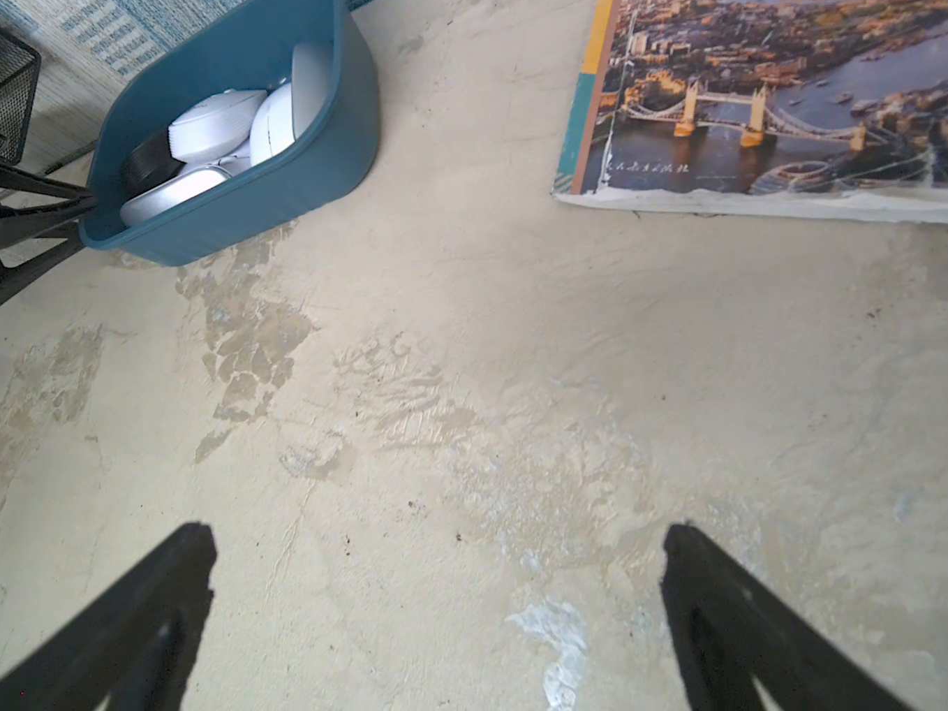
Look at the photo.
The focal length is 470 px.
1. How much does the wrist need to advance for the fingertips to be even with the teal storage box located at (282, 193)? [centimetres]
25.4 cm in the pointing direction.
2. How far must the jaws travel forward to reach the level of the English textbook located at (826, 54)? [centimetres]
17.5 cm in the pointing direction.
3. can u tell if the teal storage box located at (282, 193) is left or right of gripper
From what I can see, left.
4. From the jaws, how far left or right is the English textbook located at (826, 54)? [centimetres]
Should be 17.5 cm right.
